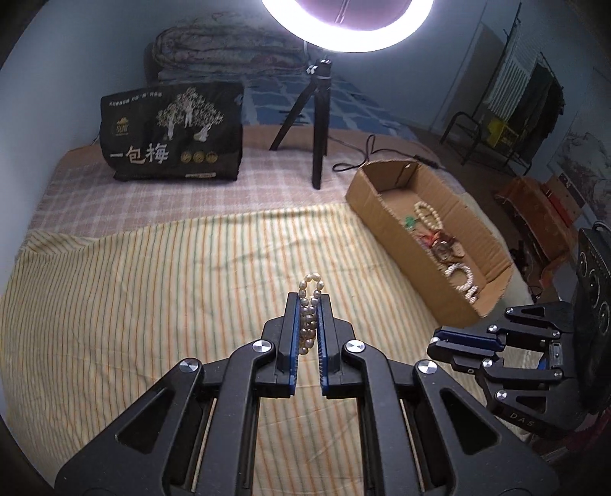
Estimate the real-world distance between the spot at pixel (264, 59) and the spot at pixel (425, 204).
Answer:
Looks like 910 millimeters.
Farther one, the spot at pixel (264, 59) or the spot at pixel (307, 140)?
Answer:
The spot at pixel (264, 59), I'd say.
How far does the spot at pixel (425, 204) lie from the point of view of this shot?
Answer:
Roughly 387 millimeters.
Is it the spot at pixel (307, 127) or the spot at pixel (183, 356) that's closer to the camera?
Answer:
The closer one is the spot at pixel (183, 356).
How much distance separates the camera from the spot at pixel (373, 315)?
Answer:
Roughly 247 millimeters.
